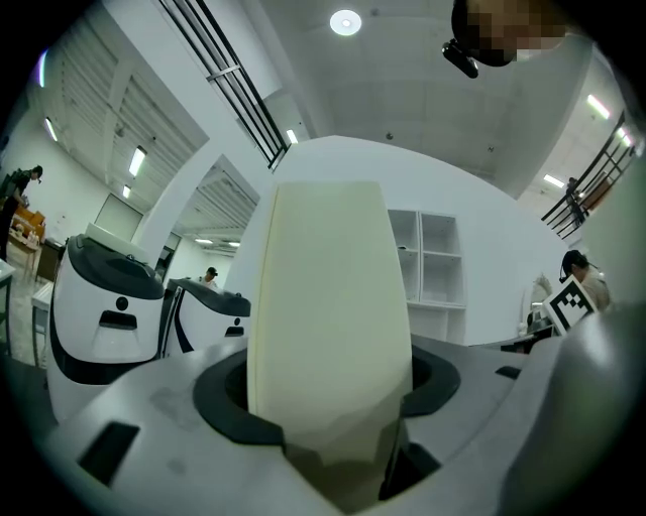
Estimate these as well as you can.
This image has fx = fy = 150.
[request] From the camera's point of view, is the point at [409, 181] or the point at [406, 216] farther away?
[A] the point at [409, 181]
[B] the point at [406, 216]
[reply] [A] the point at [409, 181]
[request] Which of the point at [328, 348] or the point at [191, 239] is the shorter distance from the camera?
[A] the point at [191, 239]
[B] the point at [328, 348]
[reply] [B] the point at [328, 348]
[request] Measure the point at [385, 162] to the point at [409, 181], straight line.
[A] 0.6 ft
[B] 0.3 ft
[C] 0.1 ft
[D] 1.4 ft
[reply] [D] 1.4 ft
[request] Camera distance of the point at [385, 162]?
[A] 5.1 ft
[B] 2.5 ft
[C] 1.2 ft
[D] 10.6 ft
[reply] [A] 5.1 ft
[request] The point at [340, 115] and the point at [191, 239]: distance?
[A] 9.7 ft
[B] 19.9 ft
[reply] [B] 19.9 ft
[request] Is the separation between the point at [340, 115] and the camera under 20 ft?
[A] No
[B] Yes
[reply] [B] Yes
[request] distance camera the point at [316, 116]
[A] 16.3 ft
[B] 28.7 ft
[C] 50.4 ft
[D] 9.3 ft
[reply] [D] 9.3 ft
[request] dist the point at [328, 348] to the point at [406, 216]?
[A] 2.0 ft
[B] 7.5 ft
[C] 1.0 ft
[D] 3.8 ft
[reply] [D] 3.8 ft
